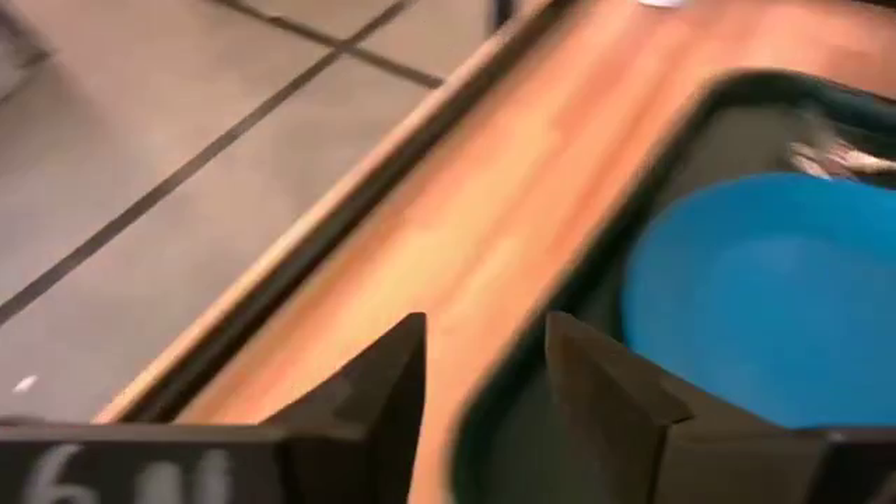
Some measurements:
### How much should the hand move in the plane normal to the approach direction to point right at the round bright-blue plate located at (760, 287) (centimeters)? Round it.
right: 19 cm and down: 7 cm

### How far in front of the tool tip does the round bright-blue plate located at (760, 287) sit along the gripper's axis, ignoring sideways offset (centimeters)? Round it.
18 cm

